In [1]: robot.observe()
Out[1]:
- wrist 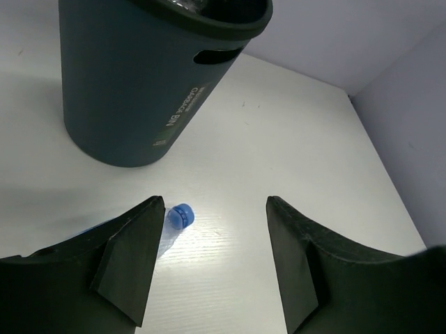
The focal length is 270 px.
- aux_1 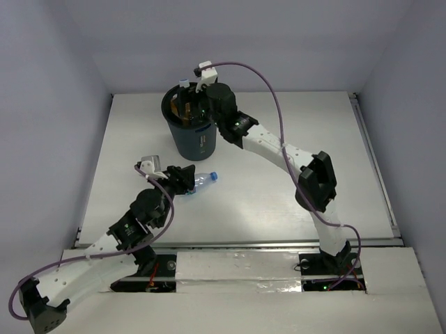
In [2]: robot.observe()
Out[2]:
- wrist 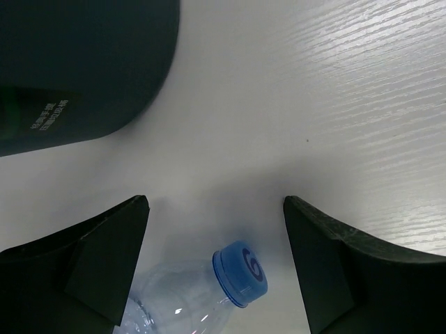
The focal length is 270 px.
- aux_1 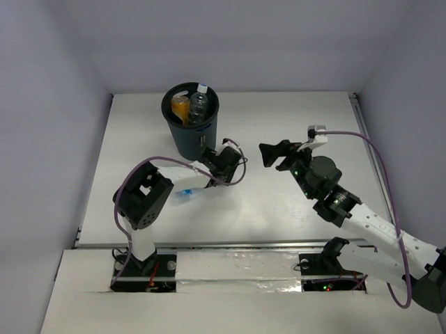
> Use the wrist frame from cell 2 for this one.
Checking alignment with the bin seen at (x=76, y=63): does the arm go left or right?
left
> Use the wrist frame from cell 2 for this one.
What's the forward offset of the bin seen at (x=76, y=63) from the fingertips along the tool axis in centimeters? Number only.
1.2
